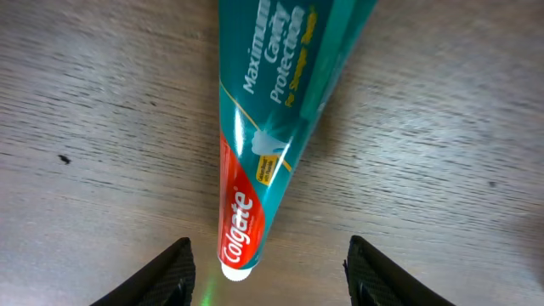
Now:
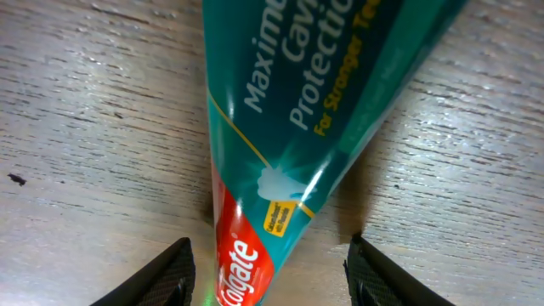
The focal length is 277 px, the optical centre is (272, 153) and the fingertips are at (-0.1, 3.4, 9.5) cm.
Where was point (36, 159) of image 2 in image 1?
[83, 141]
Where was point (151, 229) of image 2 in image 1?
[165, 204]
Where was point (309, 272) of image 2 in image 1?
[296, 244]
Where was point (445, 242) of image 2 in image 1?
[400, 207]
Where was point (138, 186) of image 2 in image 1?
[159, 163]
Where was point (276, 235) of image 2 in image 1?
[265, 184]
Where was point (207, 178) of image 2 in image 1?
[214, 152]
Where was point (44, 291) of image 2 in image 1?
[56, 281]
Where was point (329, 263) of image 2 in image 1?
[313, 234]
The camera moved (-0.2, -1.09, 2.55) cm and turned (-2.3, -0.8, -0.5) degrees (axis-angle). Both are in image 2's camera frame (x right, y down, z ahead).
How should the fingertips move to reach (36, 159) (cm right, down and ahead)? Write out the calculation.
In image 1: (83, 141)
Lens distortion: small
With the camera's turn undone = (83, 141) rotated by (2.3, 0.8, 0.5) degrees = (88, 128)
Shift in x = 88 - 36 = 52 px
Pixels from centre = 88 - 272 = -184 px
Depth = (focal length · move right - pixels from centre · move ahead) / shift = (277 · (-0.2) - (-184) · 2.55) / 52 = (-55.4 - (-469.2)) / 52 = 413.8 / 52 = 8.0 cm
Right of the camera = (x - centre x) · depth / focal length = (36 - 272) · 8.0 / 277 = -6.8 cm
Down from the camera = (y - centre y) · depth / focal length = (159 - 153) · 8.0 / 277 = 0.2 cm
From the fingertips = (right, down, depth) - fingertips = (-6.8, 0.2, 8.0) - (-0.1, 3.4, 9.5) = (-6.7, -3.2, -1.5) cm
Between the fingers? no
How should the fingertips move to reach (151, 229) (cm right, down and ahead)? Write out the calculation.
In image 1: (165, 204)
Lens distortion: small
With the camera's turn undone = (165, 204) rotated by (2.3, 0.8, 0.5) degrees = (170, 191)
Shift in y = 191 - 229 = -38 px
Pixels from centre = 191 - 153 = 38 px
Depth = (focal length · move down - pixels from centre · move ahead) / shift = (277 · (-1.09) - 38 · 2.55) / (-38) = (-301.93 - 96.9) / (-38) = -398.83 / (-38) = 10.5 cm
Right of the camera = (x - centre x) · depth / focal length = (151 - 272) · 10.5 / 277 = -4.6 cm
Down from the camera = (y - centre y) · depth / focal length = (229 - 153) · 10.5 / 277 = 2.9 cm
From the fingertips = (right, down, depth) - fingertips = (-4.6, 2.9, 10.5) - (-0.1, 3.4, 9.5) = (-4.5, -0.5, 1.0) cm
Between the fingers? maybe
